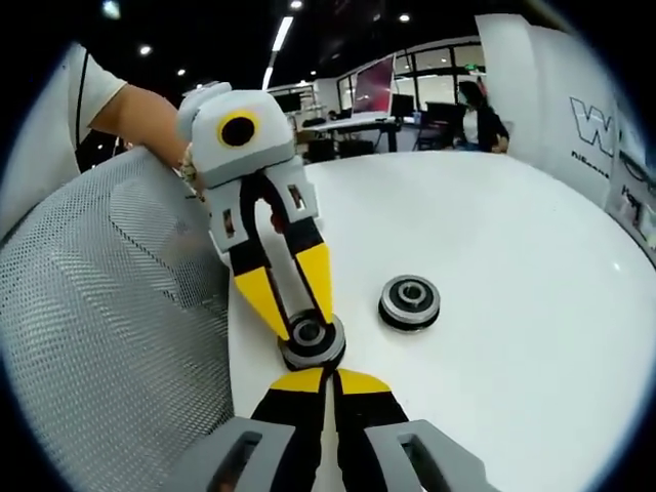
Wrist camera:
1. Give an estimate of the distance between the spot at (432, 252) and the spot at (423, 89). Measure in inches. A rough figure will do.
Best guess: 143 inches.
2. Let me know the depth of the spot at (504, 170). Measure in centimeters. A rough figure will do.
It's 41 centimeters away.
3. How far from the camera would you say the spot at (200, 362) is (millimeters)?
The depth is 129 millimeters.
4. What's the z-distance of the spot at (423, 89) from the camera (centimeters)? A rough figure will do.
233 centimeters from the camera.
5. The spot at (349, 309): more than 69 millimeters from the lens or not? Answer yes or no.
Yes.
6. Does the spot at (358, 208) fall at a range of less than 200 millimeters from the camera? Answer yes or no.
No.
